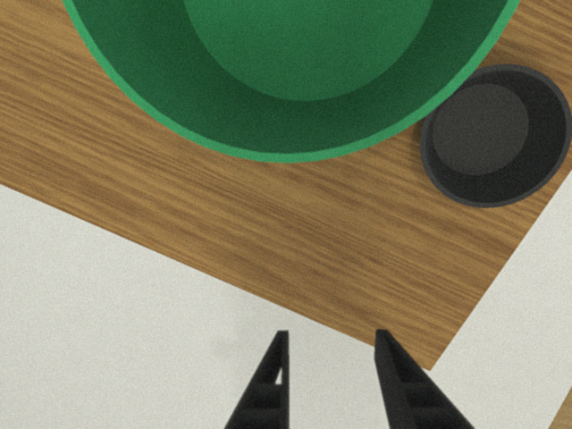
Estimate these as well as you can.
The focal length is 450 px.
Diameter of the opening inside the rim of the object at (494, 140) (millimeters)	83 millimeters
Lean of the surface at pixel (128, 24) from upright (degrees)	2 deg
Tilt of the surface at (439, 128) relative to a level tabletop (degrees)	1 deg
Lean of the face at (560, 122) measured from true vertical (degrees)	12 deg
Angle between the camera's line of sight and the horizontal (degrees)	68 deg
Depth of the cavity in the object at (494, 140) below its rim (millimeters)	31 millimeters
